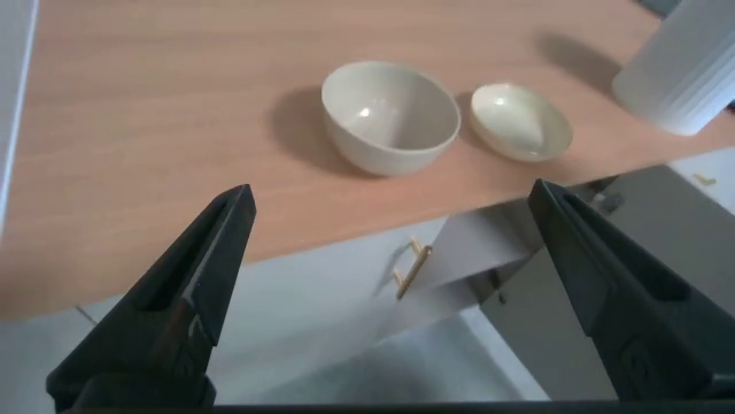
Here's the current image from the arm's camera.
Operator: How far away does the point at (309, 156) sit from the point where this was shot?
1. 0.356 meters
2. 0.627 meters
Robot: 1
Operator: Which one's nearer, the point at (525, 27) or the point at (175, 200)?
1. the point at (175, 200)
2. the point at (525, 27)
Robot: 1
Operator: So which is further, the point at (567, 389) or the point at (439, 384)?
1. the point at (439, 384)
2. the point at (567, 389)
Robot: 1
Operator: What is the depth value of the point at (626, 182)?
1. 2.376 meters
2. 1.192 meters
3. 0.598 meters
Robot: 3
